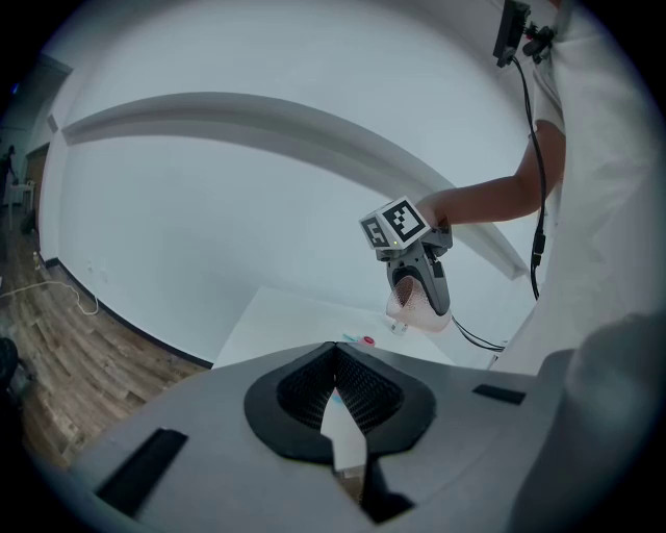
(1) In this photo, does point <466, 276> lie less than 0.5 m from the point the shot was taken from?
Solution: No
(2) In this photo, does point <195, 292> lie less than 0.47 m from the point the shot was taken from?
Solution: No
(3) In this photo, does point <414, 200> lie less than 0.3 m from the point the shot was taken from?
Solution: No
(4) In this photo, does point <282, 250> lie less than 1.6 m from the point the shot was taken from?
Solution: Yes
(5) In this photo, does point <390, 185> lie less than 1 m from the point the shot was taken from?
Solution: Yes
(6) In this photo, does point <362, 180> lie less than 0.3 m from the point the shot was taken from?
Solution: No
